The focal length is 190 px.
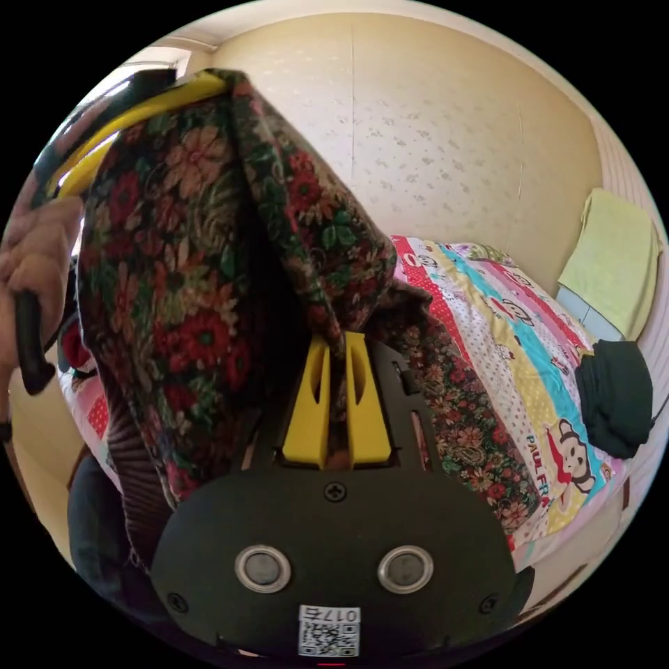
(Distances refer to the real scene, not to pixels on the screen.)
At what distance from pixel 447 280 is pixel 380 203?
36.82 inches

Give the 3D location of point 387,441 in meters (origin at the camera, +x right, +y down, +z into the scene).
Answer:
(0.019, 0.035, 0.063)

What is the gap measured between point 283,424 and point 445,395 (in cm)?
31.6

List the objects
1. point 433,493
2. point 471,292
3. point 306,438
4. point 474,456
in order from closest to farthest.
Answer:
point 433,493
point 306,438
point 474,456
point 471,292

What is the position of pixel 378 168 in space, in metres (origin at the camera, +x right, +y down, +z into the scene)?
(0.325, -1.249, 1.063)

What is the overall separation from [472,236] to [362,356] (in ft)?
5.800

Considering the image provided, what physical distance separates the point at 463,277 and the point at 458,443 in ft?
2.785

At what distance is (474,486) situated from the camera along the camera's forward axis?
16.5cm

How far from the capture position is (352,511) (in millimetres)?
39

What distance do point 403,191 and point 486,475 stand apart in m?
1.629

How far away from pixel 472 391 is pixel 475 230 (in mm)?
1584

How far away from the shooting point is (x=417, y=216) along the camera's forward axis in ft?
4.015

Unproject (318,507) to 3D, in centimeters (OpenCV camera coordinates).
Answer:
(-0.4, 4.3, 4.0)

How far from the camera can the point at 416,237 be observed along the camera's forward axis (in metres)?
1.326

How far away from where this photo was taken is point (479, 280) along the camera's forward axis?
773 millimetres

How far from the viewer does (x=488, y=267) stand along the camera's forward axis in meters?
0.951

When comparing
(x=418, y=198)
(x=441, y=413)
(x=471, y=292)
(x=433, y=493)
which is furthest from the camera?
(x=418, y=198)

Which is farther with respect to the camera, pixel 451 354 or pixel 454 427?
pixel 451 354

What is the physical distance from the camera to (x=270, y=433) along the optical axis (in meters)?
0.065

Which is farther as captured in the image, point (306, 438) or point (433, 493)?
point (306, 438)

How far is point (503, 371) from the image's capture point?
0.341 m

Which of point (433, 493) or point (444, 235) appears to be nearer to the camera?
point (433, 493)

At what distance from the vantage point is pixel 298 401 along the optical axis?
7.7 cm
